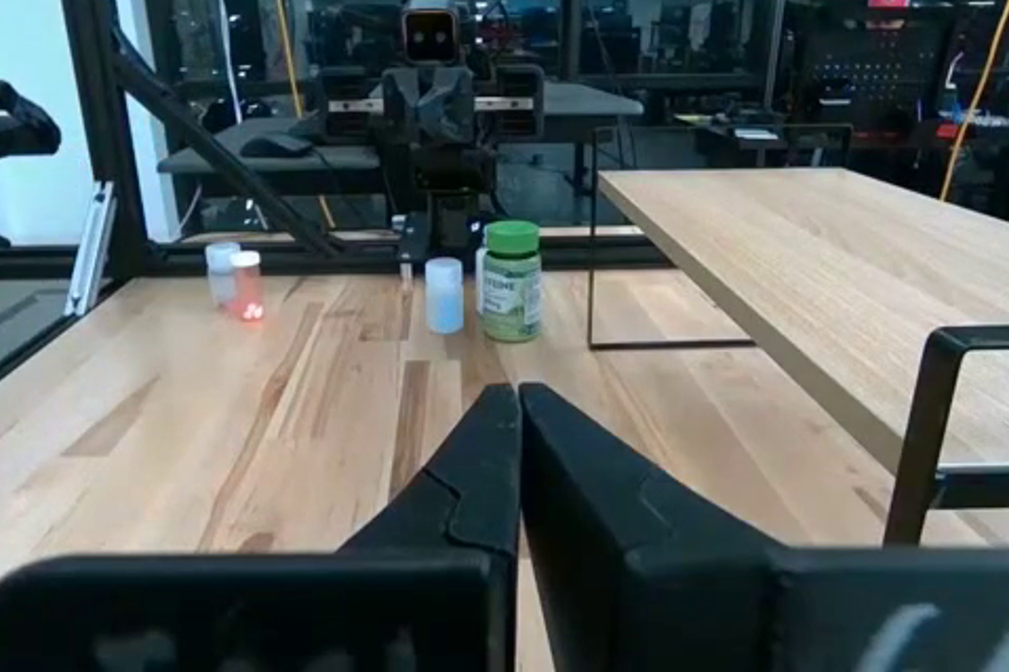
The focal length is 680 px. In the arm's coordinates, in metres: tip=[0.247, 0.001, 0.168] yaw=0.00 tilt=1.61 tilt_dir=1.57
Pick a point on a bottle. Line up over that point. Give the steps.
Bottle: pixel (515, 236)
Going straight down, the gripper lands: below the picture
Gap right in the picture ≈ 0.035 m
Gap up in the picture ≈ 0.439 m
Picture right, in the arm's axes = (cos(yaw), sin(yaw)) = (cos(0.00), sin(0.00)) = (1.000, 0.000)
Picture up, in the arm's axes = (-sin(yaw), cos(yaw)) = (0.000, 1.000)
Move = gap right * picture right + gap up * picture up = 0.035 * (1.000, 0.000) + 0.439 * (0.000, 1.000) = (0.035, 0.439) m
Goal = tip + move = (0.247, 0.001) + (0.035, 0.439) = (0.282, 0.440) m
Length of the move = sqrt(0.035^2 + 0.439^2) = 0.440 m
Lined up already (within 0.02 m)? 0.440 >= 0.02, so no
